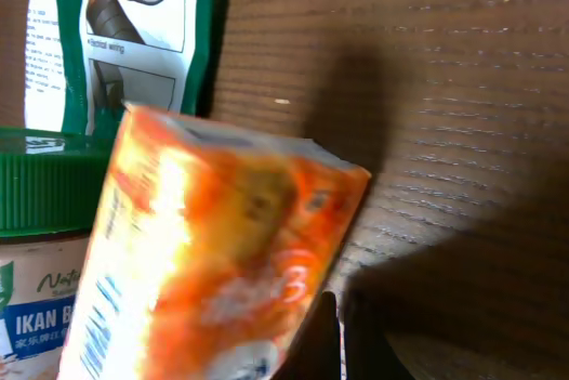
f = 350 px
If I poke the Knorr jar at <50, 164> on its right side, will it slide toward the centre of the photo? Answer: no
If someone blew on the Knorr jar at <50, 164> from the side facing away from the middle of the photo, which way would it drift in the image, left or right? Answer: right
